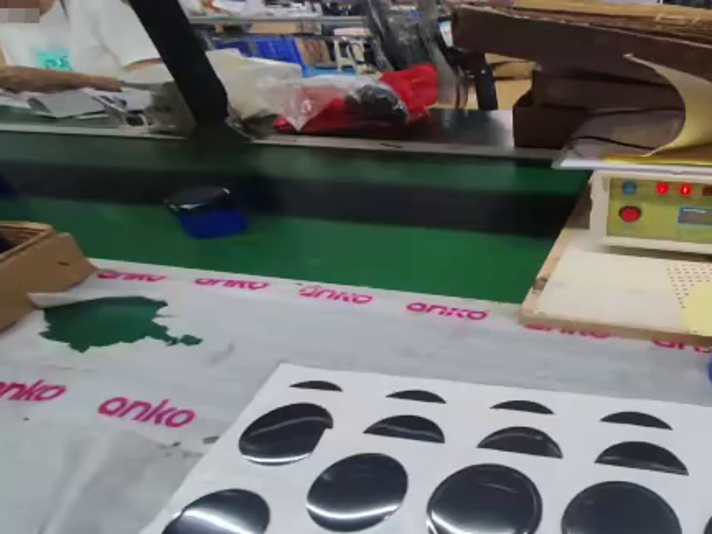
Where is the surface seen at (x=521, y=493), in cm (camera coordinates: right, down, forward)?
(8.0, 15.2, 24.1)

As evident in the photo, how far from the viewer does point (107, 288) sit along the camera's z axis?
20.79 inches

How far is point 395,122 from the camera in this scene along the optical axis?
0.875m

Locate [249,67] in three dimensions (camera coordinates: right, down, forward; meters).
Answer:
(-0.165, -0.469, 1.080)

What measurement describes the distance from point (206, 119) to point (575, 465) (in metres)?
0.905

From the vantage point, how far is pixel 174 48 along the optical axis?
0.887 meters

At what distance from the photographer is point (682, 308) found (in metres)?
0.319

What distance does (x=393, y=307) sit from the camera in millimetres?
417

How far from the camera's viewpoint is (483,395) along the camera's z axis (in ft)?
1.013

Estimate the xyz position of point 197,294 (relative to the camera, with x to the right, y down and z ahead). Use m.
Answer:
(-0.117, 0.031, 0.491)

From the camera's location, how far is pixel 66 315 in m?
0.516

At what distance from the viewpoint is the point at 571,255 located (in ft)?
1.351

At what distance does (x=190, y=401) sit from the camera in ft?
1.254
